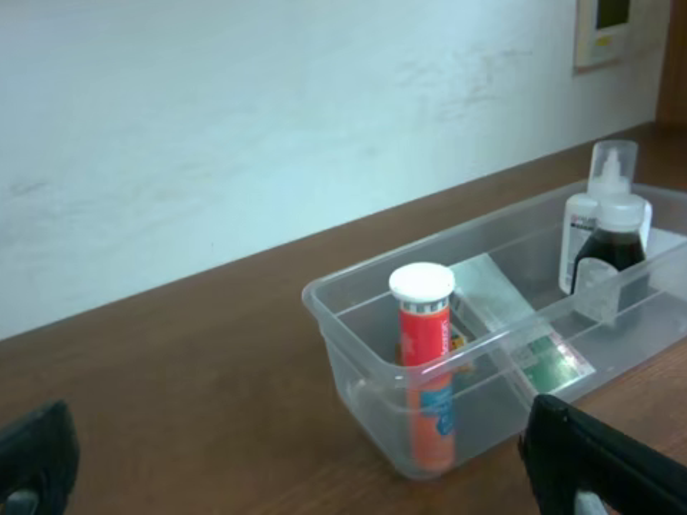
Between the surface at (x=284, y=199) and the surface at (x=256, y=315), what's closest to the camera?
The surface at (x=256, y=315), I think.

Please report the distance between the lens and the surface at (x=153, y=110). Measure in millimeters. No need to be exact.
I'd estimate 542 mm.

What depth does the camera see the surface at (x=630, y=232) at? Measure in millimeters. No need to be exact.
Close to 364 mm.

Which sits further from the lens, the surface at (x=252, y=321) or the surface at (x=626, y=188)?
The surface at (x=252, y=321) is the more distant one.

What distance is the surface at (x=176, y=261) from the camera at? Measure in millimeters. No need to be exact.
About 613 mm from the camera.

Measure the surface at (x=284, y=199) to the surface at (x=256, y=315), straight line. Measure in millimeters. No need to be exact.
~209 mm

